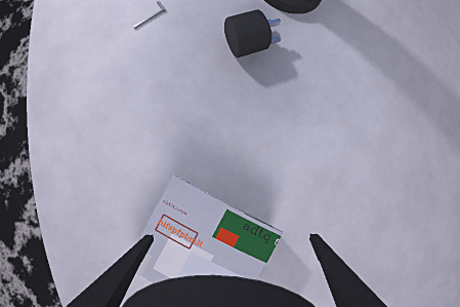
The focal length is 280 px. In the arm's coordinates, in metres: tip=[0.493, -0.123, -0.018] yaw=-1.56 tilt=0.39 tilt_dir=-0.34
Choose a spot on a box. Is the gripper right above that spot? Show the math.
Box: pixel (204, 237)
Spot straight below the gripper: (225, 229)
Gap right in the picture ~ -0.017 m
Gap up in the picture ~ -0.006 m
Picture right, in the arm's axes = (cos(yaw), sin(yaw)) = (cos(-1.56), sin(-1.56)) = (0.011, -1.000)
Picture up, in the arm's axes = (-sin(yaw), cos(yaw)) = (1.000, 0.011)
Move = gap right * picture right + gap up * picture up = -0.017 * (0.011, -1.000) + (-0.006) * (1.000, 0.011) = (-0.006, 0.017) m
Goal = tip + move = (0.493, -0.123) + (-0.006, 0.017) = (0.487, -0.106) m
Length of the move = sqrt((-0.006)**2 + 0.017**2) = 0.018 m
Lined up (within 0.02 m)? 0.018 < 0.02, so yes
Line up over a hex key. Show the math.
Hex key: pixel (153, 15)
Spot straight below the gripper: (225, 229)
Gap right in the picture ~ -0.078 m
Gap up in the picture ~ 0.219 m
Picture right, in the arm's axes = (cos(yaw), sin(yaw)) = (cos(-1.56), sin(-1.56)) = (0.011, -1.000)
Picture up, in the arm's axes = (-sin(yaw), cos(yaw)) = (1.000, 0.011)
Move = gap right * picture right + gap up * picture up = -0.078 * (0.011, -1.000) + 0.219 * (1.000, 0.011) = (0.218, 0.080) m
Goal = tip + move = (0.493, -0.123) + (0.218, 0.080) = (0.711, -0.043) m
Length of the move = sqrt(0.218**2 + 0.080**2) = 0.232 m
Lined up before moving (within 0.02 m)? 0.232 >= 0.02, so no
